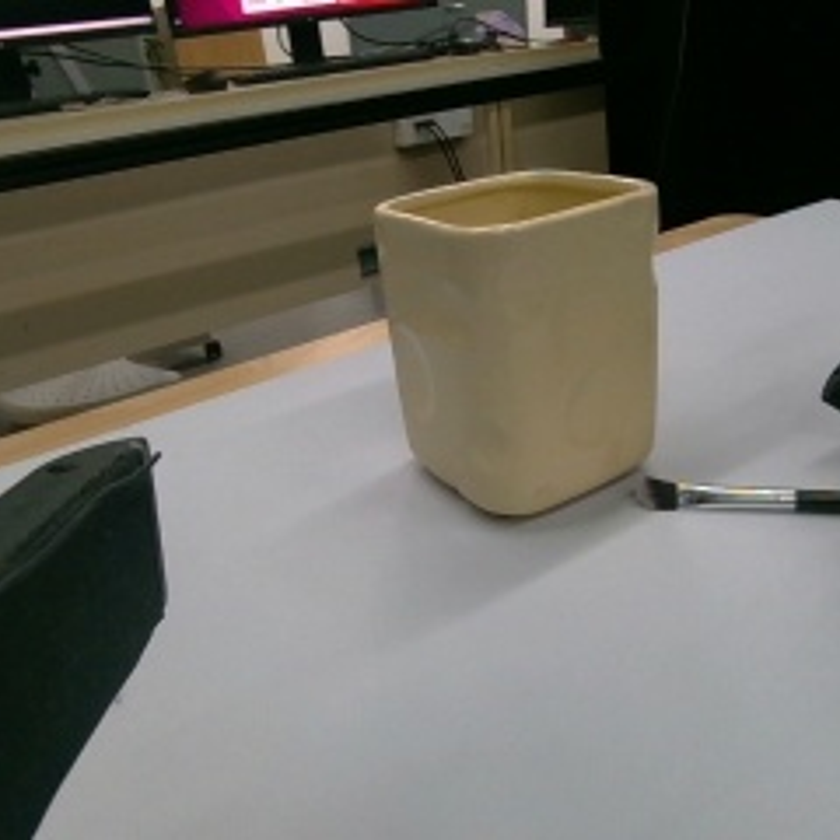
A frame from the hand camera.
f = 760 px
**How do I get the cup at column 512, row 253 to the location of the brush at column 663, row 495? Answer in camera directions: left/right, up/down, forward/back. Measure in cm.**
Right: 6.0 centimetres / down: 7.8 centimetres / forward: 4.8 centimetres

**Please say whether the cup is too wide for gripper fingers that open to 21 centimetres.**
No

